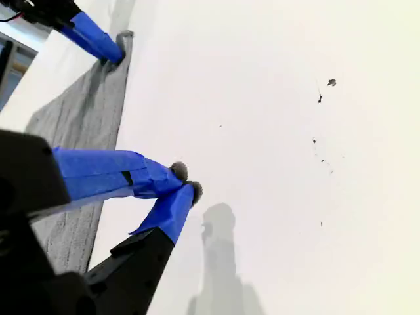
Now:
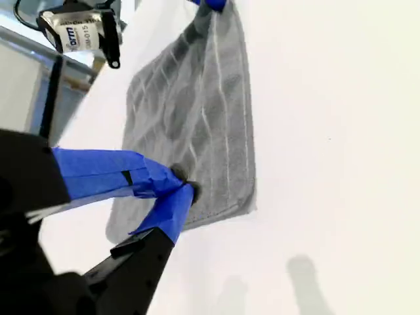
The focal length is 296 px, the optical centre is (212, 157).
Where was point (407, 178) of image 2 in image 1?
[274, 173]
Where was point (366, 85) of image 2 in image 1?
[253, 73]
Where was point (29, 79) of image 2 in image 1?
out of view
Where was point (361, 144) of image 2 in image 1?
[239, 136]
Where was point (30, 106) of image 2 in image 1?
out of view
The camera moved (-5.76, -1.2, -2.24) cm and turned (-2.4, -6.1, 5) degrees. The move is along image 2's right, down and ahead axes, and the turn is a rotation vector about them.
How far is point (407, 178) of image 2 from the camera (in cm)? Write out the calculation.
Match in image 1: (274, 173)
Lens distortion: small
With the camera's turn undone = (274, 173) rotated by (2.4, 6.1, -5) degrees = (308, 154)
Parallax in x = 308 - 407 = -99 px
Pixels from centre = 308 - 212 = 96 px
Depth = (focal length * move right - pixels from centre * move ahead) / parallax = (296 * (-5.76) - 96 * (-2.24)) / (-99) = (-1704.96 - (-215.04)) / (-99) = -1489.92 / (-99) = 15.0 cm
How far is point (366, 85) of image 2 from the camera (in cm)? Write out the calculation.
Match in image 1: (253, 73)
Lens distortion: small
With the camera's turn undone = (253, 73) rotated by (2.4, 6.1, -5) degrees = (278, 53)
Parallax in x = 278 - 366 = -88 px
Pixels from centre = 278 - 212 = 66 px
Depth = (focal length * move right - pixels from centre * move ahead) / parallax = (296 * (-5.76) - 66 * (-2.24)) / (-88) = (-1704.96 - (-147.84)) / (-88) = -1557.12 / (-88) = 17.7 cm
